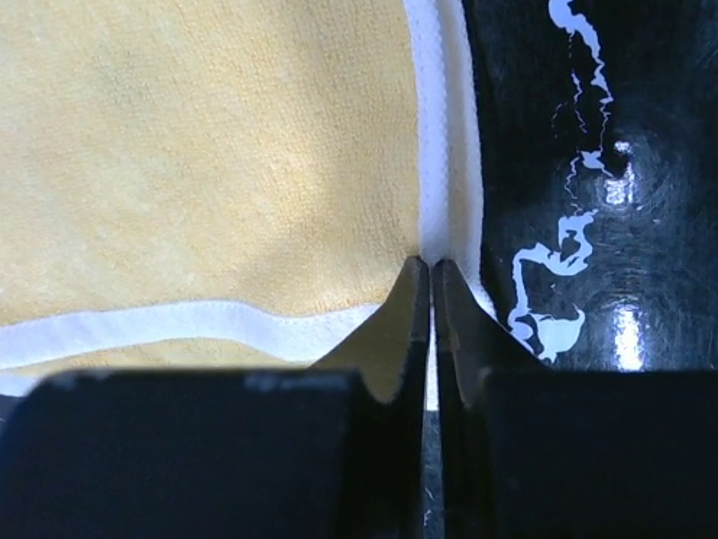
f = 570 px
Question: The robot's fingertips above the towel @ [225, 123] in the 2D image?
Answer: No.

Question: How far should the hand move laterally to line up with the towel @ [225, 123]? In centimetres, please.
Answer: The side offset from the fingertips to the towel works out to 5.6 cm to the left.

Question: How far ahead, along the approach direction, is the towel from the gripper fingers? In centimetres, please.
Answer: Counting only the direction the gripper points, the towel is ahead of the jaw tips by 3.2 cm.

